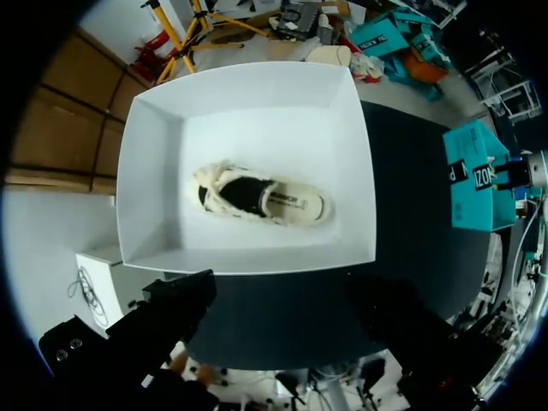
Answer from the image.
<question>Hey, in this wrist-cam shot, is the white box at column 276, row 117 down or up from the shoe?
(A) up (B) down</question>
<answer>A</answer>
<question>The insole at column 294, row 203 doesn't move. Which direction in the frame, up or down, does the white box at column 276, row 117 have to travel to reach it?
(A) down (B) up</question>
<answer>A</answer>
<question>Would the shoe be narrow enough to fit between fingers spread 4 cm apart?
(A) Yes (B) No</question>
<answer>B</answer>
